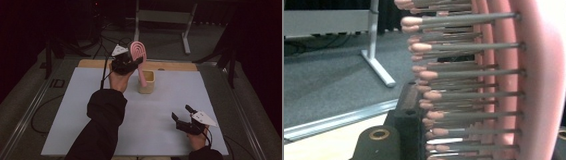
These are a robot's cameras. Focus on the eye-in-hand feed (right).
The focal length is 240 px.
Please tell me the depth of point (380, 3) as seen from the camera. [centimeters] 211.6 centimeters
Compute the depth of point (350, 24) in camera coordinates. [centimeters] 167.2 centimeters
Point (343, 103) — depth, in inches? 55.8 inches
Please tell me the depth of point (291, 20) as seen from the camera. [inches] 57.3 inches
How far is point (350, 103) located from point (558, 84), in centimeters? 145.9 centimeters
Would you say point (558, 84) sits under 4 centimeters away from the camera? No
